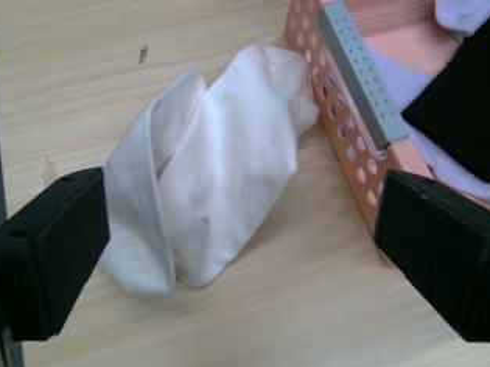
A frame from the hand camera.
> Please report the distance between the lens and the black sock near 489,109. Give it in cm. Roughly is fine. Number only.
23
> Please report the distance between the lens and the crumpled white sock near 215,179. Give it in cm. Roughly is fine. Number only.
19
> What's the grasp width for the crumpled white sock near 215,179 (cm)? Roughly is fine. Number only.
9
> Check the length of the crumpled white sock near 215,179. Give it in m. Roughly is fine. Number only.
0.18
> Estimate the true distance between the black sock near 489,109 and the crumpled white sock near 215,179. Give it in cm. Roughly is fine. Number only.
20
